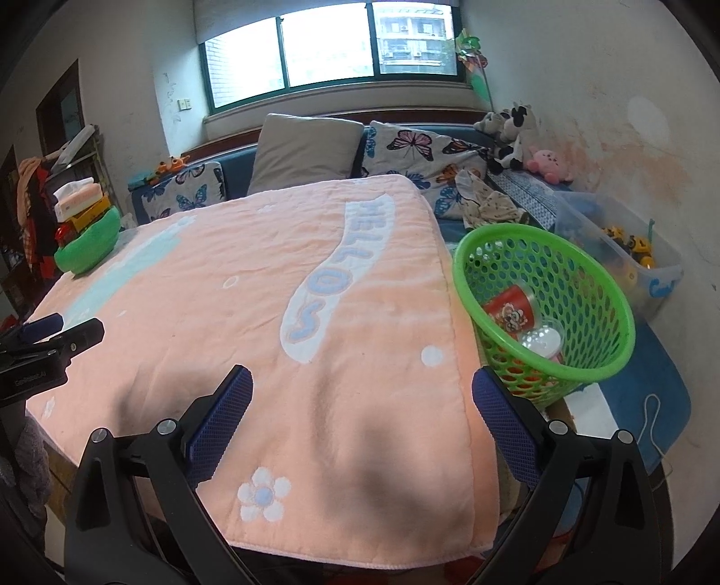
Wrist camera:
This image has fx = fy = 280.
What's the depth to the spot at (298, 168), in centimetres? 114.9 cm
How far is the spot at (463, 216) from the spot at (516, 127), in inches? 21.7 in
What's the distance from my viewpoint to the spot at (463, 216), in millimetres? 1029 mm
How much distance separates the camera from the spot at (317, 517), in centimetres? 13.8 cm
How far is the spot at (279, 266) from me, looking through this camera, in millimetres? 373 mm
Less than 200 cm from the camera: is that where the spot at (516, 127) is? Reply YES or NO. YES
